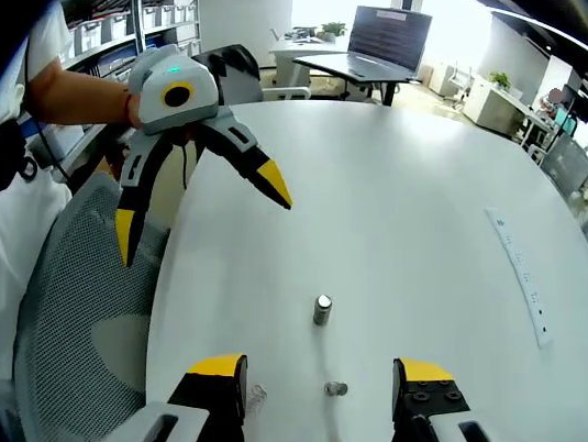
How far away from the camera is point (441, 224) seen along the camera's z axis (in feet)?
1.068

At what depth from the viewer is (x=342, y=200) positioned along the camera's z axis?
356mm

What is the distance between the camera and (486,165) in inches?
18.23

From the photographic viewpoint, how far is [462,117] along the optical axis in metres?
2.651

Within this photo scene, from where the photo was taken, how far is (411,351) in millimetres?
208

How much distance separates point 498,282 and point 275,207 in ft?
1.234

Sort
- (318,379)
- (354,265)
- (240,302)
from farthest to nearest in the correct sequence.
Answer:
1. (354,265)
2. (240,302)
3. (318,379)

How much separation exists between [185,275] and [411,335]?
0.957 feet

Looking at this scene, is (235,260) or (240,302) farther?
(235,260)

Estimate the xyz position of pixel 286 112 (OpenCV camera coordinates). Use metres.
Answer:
(-0.025, -0.288, 0.572)

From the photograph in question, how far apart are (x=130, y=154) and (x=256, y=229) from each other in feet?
0.643

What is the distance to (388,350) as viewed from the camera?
212mm

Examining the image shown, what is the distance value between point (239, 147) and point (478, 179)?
0.522 meters

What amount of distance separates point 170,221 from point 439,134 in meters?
0.680

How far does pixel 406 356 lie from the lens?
204mm

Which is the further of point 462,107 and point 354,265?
point 462,107

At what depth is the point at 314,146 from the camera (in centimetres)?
45.6

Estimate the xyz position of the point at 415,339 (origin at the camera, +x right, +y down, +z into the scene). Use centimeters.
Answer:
(14.0, 13.4, 21.6)

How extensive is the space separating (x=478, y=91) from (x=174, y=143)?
400.3cm

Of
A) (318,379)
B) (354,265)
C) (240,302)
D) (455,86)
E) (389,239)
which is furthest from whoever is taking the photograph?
(455,86)

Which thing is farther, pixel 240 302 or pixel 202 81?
pixel 240 302

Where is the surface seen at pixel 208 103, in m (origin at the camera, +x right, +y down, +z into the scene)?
(-0.080, -0.110, 0.188)

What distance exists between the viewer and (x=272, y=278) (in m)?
0.274
